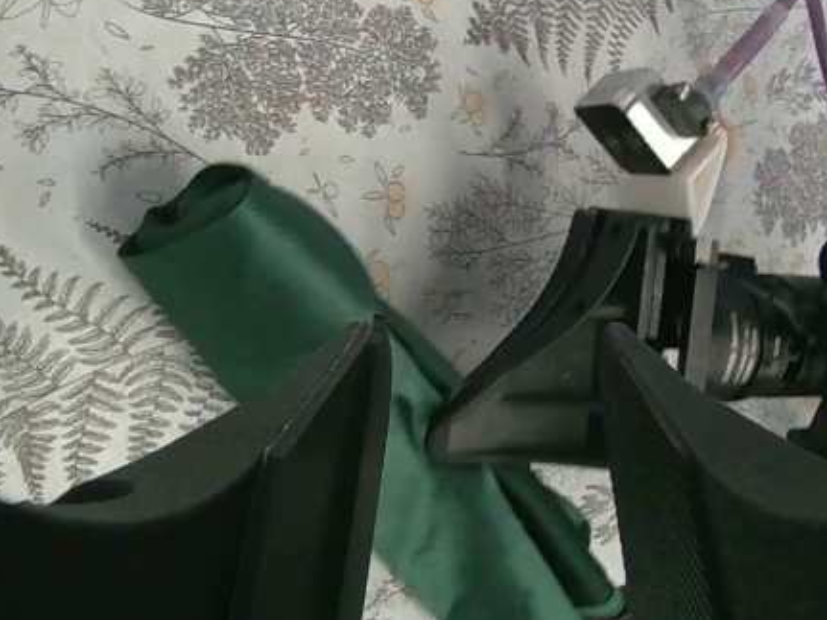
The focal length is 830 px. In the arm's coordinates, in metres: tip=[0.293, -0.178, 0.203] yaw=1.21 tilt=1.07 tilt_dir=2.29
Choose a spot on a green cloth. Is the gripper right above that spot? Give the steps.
Green cloth: at (250, 273)
Going straight down, the gripper lands at: (181, 287)
Gap right in the picture ≈ 0.016 m
Gap up in the picture ≈ 0.005 m
Picture right, in the arm's axes = (cos(yaw), sin(yaw)) = (cos(1.21), sin(1.21)) = (0.353, 0.936)
Picture up, in the arm's axes = (-sin(yaw), cos(yaw)) = (-0.936, 0.353)
Move = gap right × picture right + gap up × picture up = 0.016 × (0.353, 0.936) + 0.005 × (-0.936, 0.353) = (0.001, 0.017) m
Goal = tip + move = (0.293, -0.178) + (0.001, 0.017) = (0.294, -0.161) m
Distance to move = √(0.001² + 0.017²) = 0.017 m
Lined up (within 0.02 m)? 0.017 < 0.02, so yes
